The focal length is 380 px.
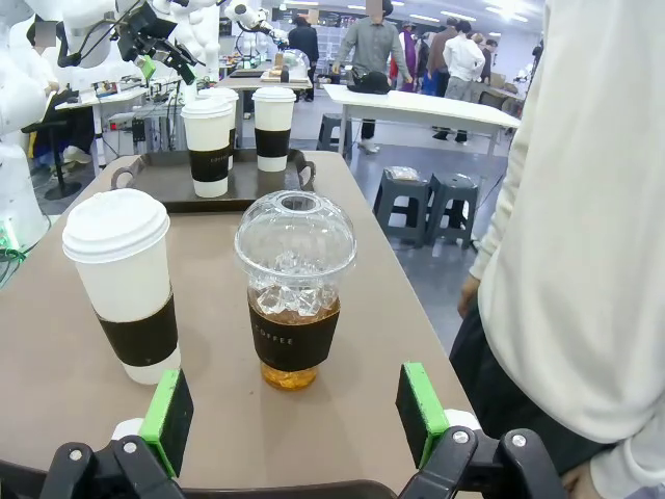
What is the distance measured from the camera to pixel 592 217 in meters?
0.294

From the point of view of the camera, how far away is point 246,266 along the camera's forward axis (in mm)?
248

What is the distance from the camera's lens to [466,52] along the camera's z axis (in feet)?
12.699

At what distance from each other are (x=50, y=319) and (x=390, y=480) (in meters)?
0.417

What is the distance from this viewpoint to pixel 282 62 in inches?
88.50

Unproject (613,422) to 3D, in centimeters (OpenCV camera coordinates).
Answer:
(29.1, 17.1, 28.6)

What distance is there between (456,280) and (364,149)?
2.241 meters

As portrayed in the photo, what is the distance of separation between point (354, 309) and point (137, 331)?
246 millimetres

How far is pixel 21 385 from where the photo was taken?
0.279 metres

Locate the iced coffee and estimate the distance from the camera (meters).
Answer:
[296,287], 0.259 meters

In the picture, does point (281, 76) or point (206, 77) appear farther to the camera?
point (206, 77)

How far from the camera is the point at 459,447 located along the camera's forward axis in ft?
0.274

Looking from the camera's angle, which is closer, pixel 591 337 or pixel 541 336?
pixel 591 337

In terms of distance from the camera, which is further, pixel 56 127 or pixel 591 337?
pixel 56 127

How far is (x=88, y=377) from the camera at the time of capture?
30.9 centimetres

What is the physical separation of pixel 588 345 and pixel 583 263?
8.2 centimetres

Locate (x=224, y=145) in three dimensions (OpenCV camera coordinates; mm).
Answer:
(-187, -195, 613)

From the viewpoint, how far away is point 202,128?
56.8 cm
